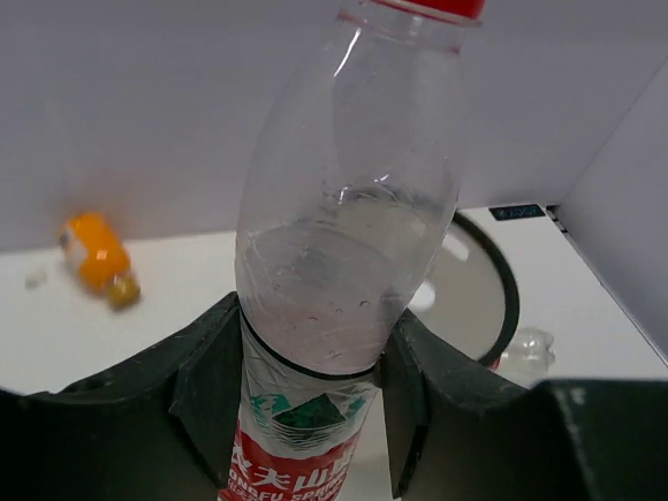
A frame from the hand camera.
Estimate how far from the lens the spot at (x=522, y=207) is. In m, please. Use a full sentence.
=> In this image, the depth of the spot at (x=522, y=207) is roughly 0.833 m.
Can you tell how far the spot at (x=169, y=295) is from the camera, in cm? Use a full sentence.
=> Along the camera's viewing axis, the spot at (x=169, y=295) is 59.4 cm out.
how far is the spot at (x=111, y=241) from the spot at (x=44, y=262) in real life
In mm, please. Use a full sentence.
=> Measured point to point, the spot at (x=44, y=262) and the spot at (x=111, y=241) are 114 mm apart.
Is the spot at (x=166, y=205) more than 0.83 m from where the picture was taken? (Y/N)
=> N
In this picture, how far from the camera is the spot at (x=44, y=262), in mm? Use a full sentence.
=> Looking through the camera, the spot at (x=44, y=262) is about 596 mm away.
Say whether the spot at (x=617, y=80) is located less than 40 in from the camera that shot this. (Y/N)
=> Y
